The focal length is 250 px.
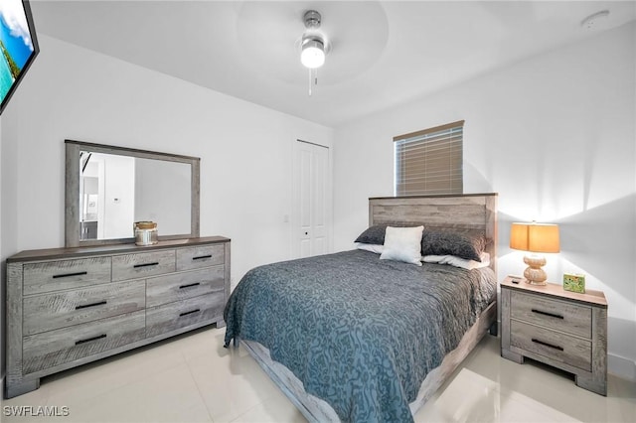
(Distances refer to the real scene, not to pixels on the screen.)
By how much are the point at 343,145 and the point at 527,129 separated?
2392mm

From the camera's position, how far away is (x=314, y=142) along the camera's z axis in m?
4.03

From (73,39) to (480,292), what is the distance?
4.00 metres

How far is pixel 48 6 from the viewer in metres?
1.74

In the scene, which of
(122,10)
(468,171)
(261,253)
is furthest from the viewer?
(261,253)

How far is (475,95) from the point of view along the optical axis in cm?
267

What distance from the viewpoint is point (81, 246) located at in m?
2.17

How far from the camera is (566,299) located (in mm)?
1812

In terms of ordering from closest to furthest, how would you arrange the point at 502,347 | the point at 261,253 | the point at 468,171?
the point at 502,347 < the point at 468,171 < the point at 261,253

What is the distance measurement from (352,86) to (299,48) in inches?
37.2

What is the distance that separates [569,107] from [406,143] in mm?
1538

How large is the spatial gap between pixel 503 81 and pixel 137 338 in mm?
4146

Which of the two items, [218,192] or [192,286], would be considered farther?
[218,192]

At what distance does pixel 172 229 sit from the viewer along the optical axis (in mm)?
2688

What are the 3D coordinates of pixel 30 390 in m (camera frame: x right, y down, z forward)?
(-1.96, 1.22, 1.70)

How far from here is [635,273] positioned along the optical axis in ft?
6.08

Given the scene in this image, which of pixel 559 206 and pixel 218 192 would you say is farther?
pixel 218 192

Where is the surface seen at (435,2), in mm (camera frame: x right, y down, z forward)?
(786, -1397, 1662)

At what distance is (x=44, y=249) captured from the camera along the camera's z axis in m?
2.03

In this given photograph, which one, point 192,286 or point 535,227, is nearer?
point 535,227

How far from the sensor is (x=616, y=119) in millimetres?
1924

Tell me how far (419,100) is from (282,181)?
82.2 inches

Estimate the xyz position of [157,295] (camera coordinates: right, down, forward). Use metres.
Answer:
(-1.44, 0.75, 2.23)
